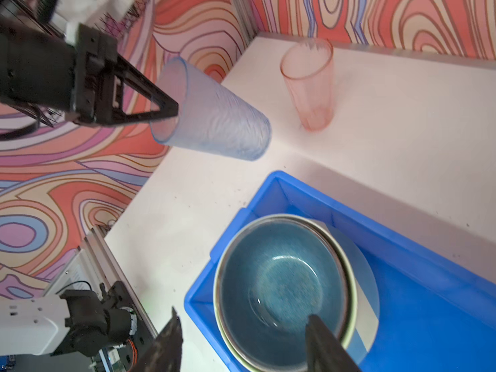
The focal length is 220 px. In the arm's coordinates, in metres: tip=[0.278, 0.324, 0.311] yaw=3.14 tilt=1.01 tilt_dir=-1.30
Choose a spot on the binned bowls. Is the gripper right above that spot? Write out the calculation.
Binned bowls: at (276, 288)
Where the gripper would land: (320, 325)
Error right in the image ≈ -0.038 m
Error up in the image ≈ 0.041 m
Image right, in the arm's axes = (cos(yaw), sin(yaw)) = (cos(3.14), sin(3.14)) = (-1.000, 0.002)
Image up, in the arm's axes = (-sin(yaw), cos(yaw)) = (-0.002, -1.000)
Move = error right × image right + error up × image up = -0.038 × (-1.000, 0.002) + 0.041 × (-0.002, -1.000) = (0.038, -0.041) m
Goal = tip + move = (0.278, 0.324) + (0.038, -0.041) = (0.316, 0.283) m
Length of the move = √(0.038² + (-0.041)²) = 0.056 m
Lined up (within 0.02 m)? 0.056 ≥ 0.02, so no
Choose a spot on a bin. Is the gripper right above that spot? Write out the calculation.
Bin: at (456, 330)
Where the gripper would land: (320, 325)
Error right in the image ≈ 0.160 m
Error up in the image ≈ -0.006 m
Image right, in the arm's axes = (cos(yaw), sin(yaw)) = (cos(3.14), sin(3.14)) = (-1.000, 0.002)
Image up, in the arm's axes = (-sin(yaw), cos(yaw)) = (-0.002, -1.000)
Move = error right × image right + error up × image up = 0.160 × (-1.000, 0.002) + (-0.006) × (-0.002, -1.000) = (-0.160, 0.006) m
Goal = tip + move = (0.278, 0.324) + (-0.160, 0.006) = (0.118, 0.330) m
Length of the move = √((-0.160)² + 0.006²) = 0.160 m
Lined up (within 0.02 m)? 0.160 ≥ 0.02, so no
